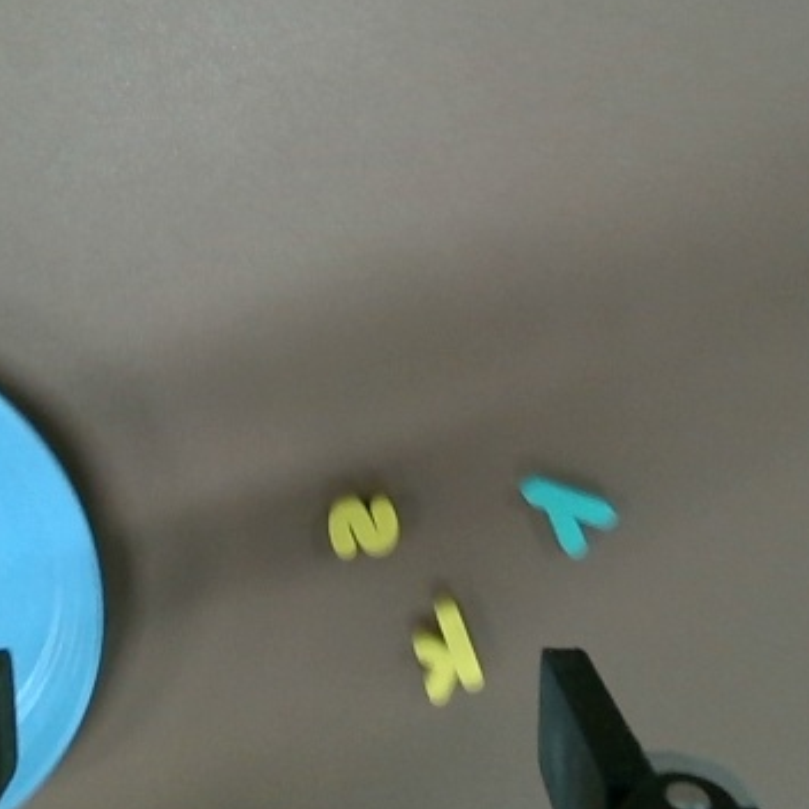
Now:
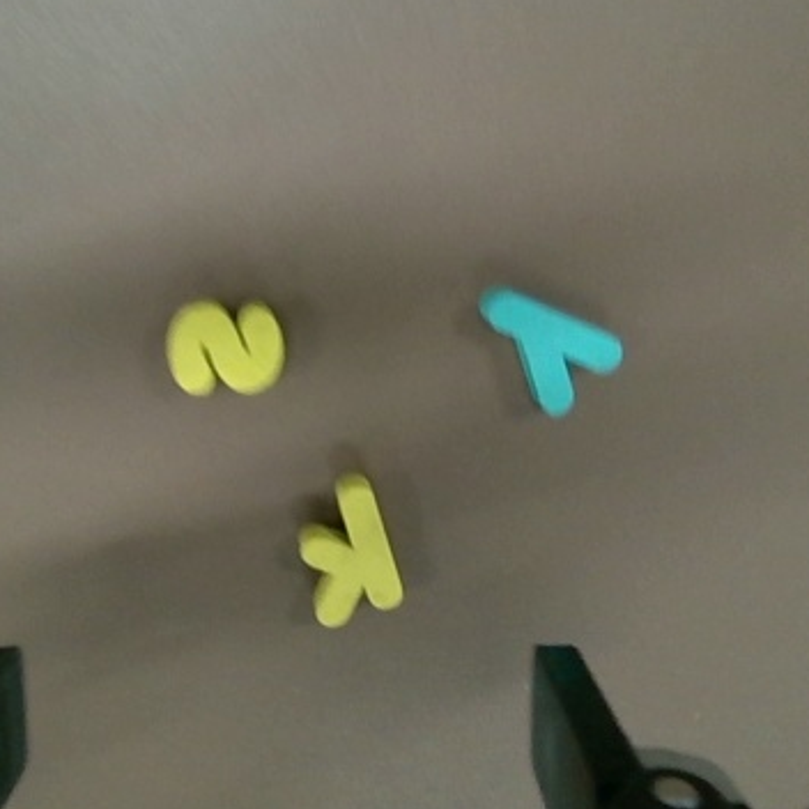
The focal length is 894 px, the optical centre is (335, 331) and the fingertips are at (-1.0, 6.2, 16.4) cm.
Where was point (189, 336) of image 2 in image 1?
[341, 520]
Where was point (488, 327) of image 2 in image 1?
[527, 504]
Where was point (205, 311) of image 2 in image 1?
[350, 503]
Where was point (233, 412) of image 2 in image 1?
[369, 567]
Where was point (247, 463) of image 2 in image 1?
[378, 597]
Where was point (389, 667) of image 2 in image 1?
[479, 733]
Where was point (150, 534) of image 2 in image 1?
[320, 647]
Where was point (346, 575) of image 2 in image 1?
[446, 670]
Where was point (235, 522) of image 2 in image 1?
[373, 638]
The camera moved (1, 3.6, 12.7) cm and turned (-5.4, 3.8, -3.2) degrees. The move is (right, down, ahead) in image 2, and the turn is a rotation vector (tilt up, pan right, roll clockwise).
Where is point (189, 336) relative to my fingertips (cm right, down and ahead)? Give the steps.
In image 1: (341, 520)
Lens distortion: small
Corrected for the turn = (341, 520) rotated by (5.4, -3.8, 3.2) degrees = (274, 432)
Parallax in y = 432 - 336 = 96 px
Pixels from centre = 432 - 331 = 101 px
Depth = (focal length · move down - pixels from centre · move ahead) / parallax = (894 · 3.6 - 101 · 12.7) / 96 = (3218.4 - 1282.7) / 96 = 1935.7 / 96 = 20.2 cm
Right of the camera = (x - centre x) · depth / focal length = (189 - 335) · 20.2 / 894 = -3.3 cm
Down from the camera = (y - centre y) · depth / focal length = (336 - 331) · 20.2 / 894 = 0.1 cm
Offset = (right, down, depth) - fingertips = (-3.3, 0.1, 20.2) - (-1.0, 6.2, 16.4) = (-2.3, -6.1, 3.8) cm
Would the fingertips close on that exact spot? no
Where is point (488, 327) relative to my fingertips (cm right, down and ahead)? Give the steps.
In image 1: (527, 504)
Lens distortion: small
Corrected for the turn = (527, 504) rotated by (5.4, -3.8, 3.2) degrees = (456, 425)
Parallax in y = 425 - 327 = 98 px
Pixels from centre = 425 - 331 = 94 px
Depth = (focal length · move down - pixels from centre · move ahead) / parallax = (894 · 3.6 - 94 · 12.7) / 98 = (3218.4 - 1193.8) / 98 = 2024.6 / 98 = 20.7 cm
Right of the camera = (x - centre x) · depth / focal length = (488 - 335) · 20.7 / 894 = 3.5 cm
Down from the camera = (y - centre y) · depth / focal length = (327 - 331) · 20.7 / 894 = -0.1 cm
Offset = (right, down, depth) - fingertips = (3.5, -0.1, 20.7) - (-1.0, 6.2, 16.4) = (4.5, -6.3, 4.3) cm
Would the fingertips close on that exact spot? no
